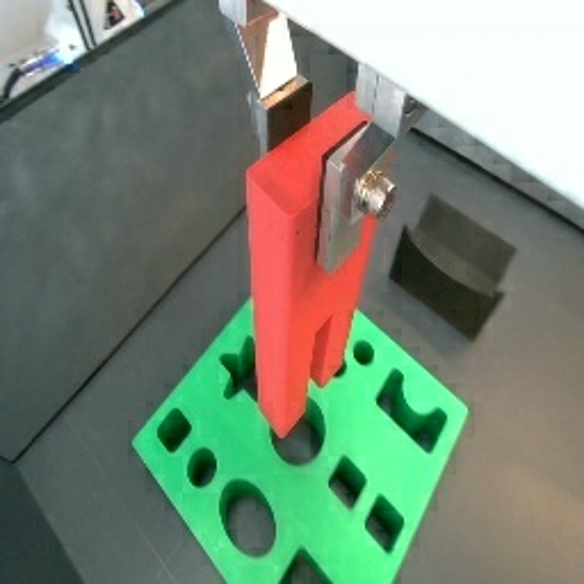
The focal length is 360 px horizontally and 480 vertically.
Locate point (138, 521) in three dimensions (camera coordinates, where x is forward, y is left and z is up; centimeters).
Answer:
(34.7, 14.4, -16.7)

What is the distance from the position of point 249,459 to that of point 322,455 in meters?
0.066

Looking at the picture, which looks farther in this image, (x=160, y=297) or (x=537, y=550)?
(x=160, y=297)

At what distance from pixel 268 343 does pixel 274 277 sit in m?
0.046

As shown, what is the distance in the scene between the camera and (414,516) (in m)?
0.303

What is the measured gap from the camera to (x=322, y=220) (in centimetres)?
12.9

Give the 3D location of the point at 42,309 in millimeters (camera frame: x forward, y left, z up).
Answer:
(378, 259, -12)

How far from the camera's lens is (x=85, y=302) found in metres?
0.402

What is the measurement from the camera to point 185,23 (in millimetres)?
461

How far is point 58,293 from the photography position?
0.386m

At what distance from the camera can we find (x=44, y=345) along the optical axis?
14.94 inches

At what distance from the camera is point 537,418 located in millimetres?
389

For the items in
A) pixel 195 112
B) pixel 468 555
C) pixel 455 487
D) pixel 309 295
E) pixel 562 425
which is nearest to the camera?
pixel 309 295

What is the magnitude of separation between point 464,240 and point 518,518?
9.97 inches

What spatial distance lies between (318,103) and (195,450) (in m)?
0.457

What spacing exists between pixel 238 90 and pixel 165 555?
1.442 feet

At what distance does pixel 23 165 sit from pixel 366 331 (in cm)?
38.0

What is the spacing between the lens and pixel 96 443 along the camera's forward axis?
37.9cm

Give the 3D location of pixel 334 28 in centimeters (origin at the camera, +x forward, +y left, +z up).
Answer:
(8.3, -1.2, 4.7)

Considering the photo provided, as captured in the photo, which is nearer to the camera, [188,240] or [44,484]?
[44,484]

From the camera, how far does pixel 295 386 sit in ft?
0.681

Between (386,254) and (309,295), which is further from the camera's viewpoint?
(386,254)

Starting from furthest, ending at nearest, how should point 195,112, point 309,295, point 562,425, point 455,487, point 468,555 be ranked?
point 195,112 → point 562,425 → point 455,487 → point 468,555 → point 309,295
